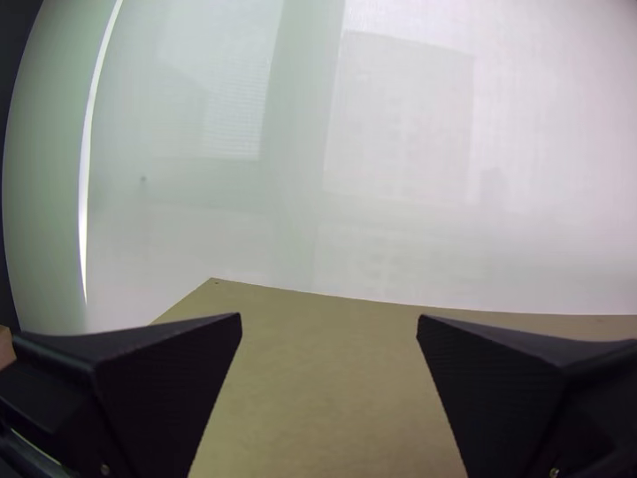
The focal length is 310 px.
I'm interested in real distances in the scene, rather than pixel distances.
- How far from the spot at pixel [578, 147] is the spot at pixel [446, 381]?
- Estimated: 75.4 centimeters.
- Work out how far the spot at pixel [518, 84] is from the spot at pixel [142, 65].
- roughly 84.0 centimeters
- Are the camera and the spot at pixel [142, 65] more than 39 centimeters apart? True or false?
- True
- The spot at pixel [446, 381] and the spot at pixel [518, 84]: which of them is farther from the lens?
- The more distant is the spot at pixel [518, 84].
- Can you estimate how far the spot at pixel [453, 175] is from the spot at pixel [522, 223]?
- Roughly 19.2 centimeters in a straight line.
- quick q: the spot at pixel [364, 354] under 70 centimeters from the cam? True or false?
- True
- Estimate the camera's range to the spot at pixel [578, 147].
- I'd say 50.1 centimeters.
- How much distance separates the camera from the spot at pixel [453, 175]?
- Its depth is about 53.9 centimeters.
